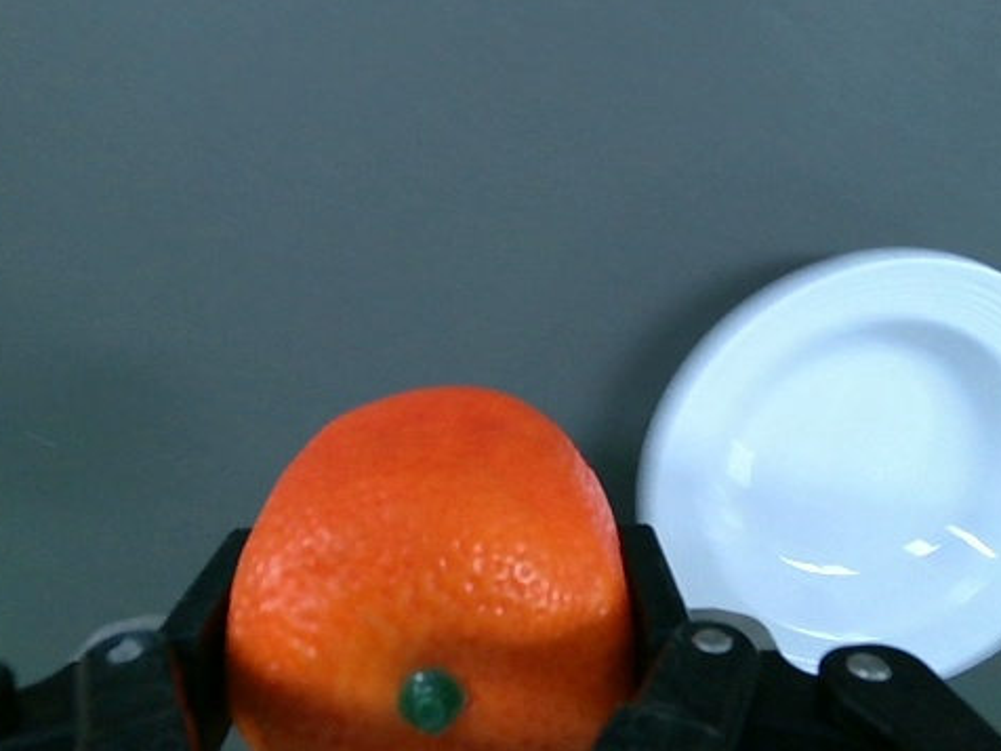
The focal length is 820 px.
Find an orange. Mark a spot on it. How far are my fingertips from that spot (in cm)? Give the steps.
Where the fingertips would meet: pixel (445, 597), depth ≈ 16.4 cm
Orange: pixel (432, 606), depth ≈ 11.8 cm
Ahead = object depth − fingertip depth = 11.8 − 16.4 = -4.6 cm
Right of the fingertips ≈ 0.1 cm
Down from the fingertips ≈ -1.6 cm
Total distance = √(ahead² + right² + down²) = √((-4.6)² + 0.1² + (-1.6)²) = 4.9 cm
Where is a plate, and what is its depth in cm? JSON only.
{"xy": [875, 463], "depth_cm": 40.2}
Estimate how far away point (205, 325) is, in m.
0.368
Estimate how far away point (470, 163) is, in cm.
36.2
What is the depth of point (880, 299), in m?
0.362
